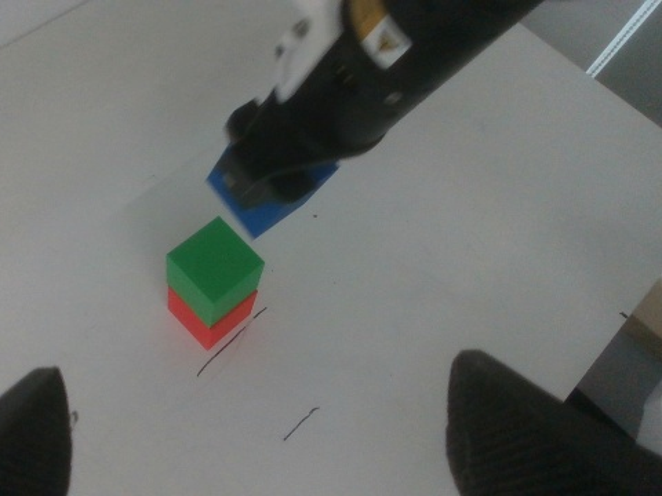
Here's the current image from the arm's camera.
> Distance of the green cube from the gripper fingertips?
Roughly 11.6 inches
